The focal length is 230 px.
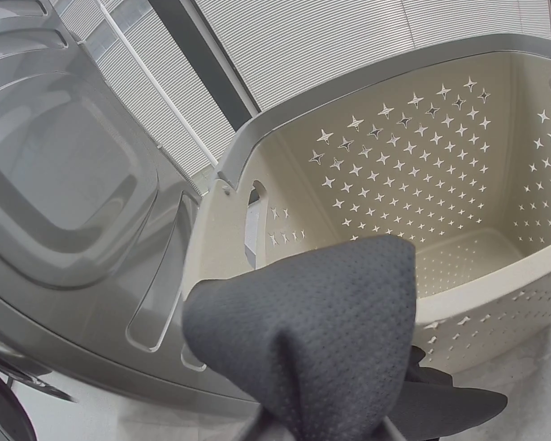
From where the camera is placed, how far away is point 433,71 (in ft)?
0.686

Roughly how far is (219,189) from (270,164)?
11.1cm

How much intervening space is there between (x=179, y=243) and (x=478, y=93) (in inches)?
18.87

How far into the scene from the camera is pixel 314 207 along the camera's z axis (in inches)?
12.92

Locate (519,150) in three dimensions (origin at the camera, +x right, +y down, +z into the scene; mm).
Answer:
(334, -111, 213)

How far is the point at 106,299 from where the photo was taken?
0.714 feet

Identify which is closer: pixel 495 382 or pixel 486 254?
pixel 495 382

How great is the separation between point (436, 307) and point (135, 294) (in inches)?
11.76

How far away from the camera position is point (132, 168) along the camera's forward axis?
336mm

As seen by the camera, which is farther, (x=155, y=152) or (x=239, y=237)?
(x=155, y=152)

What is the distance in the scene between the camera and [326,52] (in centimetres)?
62.7

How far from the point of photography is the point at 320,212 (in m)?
0.336

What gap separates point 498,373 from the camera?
0.633ft

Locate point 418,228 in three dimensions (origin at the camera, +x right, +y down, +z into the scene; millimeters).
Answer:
(250, 10, 364)

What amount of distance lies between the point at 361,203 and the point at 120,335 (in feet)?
1.153

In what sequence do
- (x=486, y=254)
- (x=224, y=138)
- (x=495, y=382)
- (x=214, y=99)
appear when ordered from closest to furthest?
(x=495, y=382) → (x=486, y=254) → (x=214, y=99) → (x=224, y=138)

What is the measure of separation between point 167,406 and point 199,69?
2.304 feet

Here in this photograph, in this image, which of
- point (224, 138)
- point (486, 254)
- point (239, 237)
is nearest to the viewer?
point (239, 237)

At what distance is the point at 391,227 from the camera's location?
0.364 meters

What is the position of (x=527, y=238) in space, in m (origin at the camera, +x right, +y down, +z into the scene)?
(0.410, 0.018, 0.246)

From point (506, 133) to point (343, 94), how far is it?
23.9cm

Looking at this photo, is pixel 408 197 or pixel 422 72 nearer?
pixel 422 72

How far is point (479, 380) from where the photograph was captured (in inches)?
8.02
